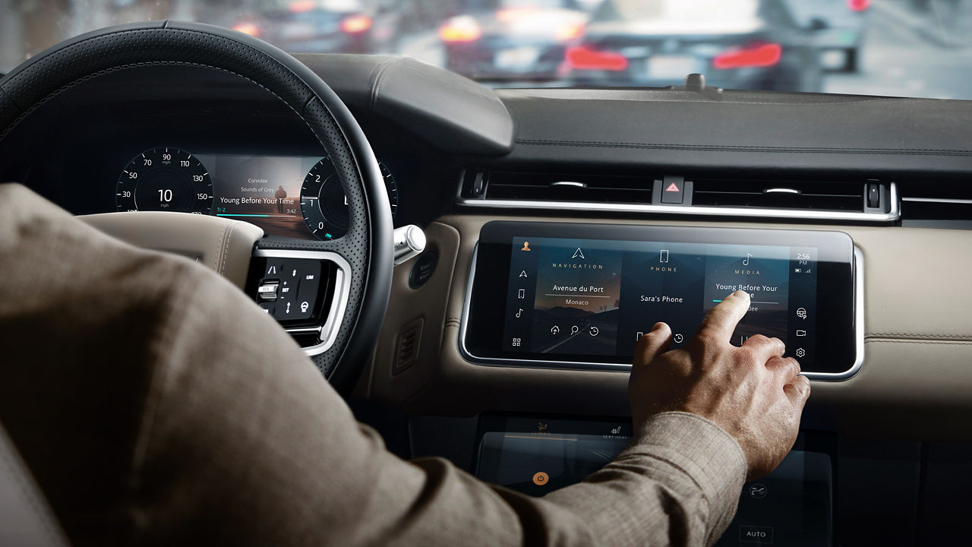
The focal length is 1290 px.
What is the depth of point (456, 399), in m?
1.059
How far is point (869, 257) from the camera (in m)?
1.023
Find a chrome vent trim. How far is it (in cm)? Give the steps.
Position in the image: (693, 210)
Opposite edges: (456, 201), (899, 213)
Size in the image = √((899 - 456)² + (213 - 201)²) = 443 px
Real size ≈ 36.1 cm
Depth = focal length × real size / size in the image = 1290 × 36.1 / 443 = 105.1 cm
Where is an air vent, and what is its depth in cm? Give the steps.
Position in the image: (681, 197)
Opposite edges: (460, 189), (895, 200)
Size in the image = √((895 - 460)² + (200 - 189)²) = 435 px
Real size ≈ 36.1 cm
Depth = focal length × real size / size in the image = 1290 × 36.1 / 435 = 107.1 cm
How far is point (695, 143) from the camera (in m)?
1.064
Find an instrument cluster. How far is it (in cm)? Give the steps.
Position in the image: (243, 189)
Opposite edges: (118, 177), (396, 204)
Size in the image = √((396 - 118)² + (204 - 177)²) = 279 px
Real size ≈ 24.7 cm
Depth = focal length × real size / size in the image = 1290 × 24.7 / 279 = 114.2 cm
